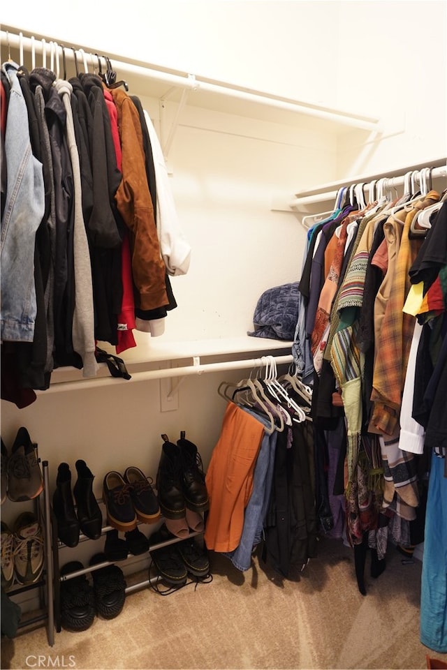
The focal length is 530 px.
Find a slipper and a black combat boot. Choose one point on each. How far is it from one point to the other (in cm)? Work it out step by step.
Slipper: pixel (107, 587), depth ≈ 171.6 cm
Black combat boot: pixel (170, 481), depth ≈ 178.0 cm
Difference across the image ≈ 38.0 cm
Depth difference = 178.0 - 171.6 = 6.4 cm
Distance = sqrt(difference across the image^2 + depth difference^2) = sqrt(38.0^2 + 6.4^2) = 38.5 cm
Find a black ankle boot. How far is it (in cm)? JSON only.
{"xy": [86, 502], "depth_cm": 165.8}
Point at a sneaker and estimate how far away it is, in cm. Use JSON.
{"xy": [28, 548], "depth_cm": 157.5}
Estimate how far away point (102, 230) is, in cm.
125.2
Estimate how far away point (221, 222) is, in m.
2.005
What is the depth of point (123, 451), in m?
1.882
